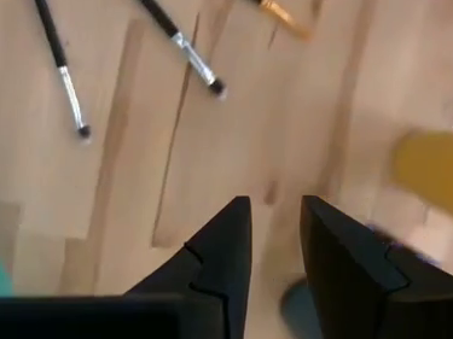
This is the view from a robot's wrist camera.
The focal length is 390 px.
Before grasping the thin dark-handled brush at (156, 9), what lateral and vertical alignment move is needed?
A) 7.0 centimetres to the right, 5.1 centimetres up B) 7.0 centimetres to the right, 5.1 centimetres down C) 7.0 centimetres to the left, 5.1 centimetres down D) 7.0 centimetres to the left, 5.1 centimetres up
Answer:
D
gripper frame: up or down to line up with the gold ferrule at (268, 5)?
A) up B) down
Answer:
A
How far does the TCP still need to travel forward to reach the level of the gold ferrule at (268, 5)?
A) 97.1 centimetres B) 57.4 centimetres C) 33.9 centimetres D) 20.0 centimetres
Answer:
D
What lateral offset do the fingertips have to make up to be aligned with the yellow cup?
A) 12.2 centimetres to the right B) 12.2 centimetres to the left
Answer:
A
